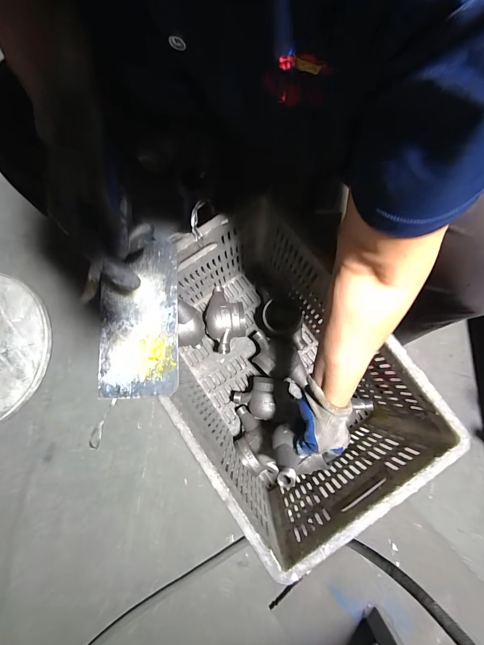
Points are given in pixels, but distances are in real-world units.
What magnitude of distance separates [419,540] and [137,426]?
62.6cm

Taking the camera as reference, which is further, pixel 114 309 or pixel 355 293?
pixel 114 309

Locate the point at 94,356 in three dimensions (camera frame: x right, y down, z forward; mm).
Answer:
(-366, 83, 712)

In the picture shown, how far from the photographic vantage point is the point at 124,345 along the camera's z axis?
430 mm

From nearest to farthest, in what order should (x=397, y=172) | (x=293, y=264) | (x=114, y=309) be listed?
(x=397, y=172)
(x=114, y=309)
(x=293, y=264)

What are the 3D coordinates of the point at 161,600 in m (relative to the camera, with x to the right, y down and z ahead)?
(-0.164, 0.557, 0.582)

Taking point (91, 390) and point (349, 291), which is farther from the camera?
point (91, 390)

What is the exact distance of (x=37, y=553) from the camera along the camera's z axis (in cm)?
59.6

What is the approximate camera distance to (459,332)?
70.0 cm

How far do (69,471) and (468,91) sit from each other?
0.83 m

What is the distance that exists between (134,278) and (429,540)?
0.75m

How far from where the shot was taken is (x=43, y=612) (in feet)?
1.89

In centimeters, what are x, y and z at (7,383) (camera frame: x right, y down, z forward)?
(-54.2, 13.8, 65.6)

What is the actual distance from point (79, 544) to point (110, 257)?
65.8cm

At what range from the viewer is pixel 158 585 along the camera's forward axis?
1.941 ft

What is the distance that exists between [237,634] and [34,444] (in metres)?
0.58

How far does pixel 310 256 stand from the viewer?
46.7 cm

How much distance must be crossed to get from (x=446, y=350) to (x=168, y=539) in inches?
29.34

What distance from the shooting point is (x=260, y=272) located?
0.75m

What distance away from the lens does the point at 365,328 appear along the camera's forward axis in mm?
341

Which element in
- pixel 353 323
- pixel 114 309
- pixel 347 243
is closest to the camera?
pixel 347 243

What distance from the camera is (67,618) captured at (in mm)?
578
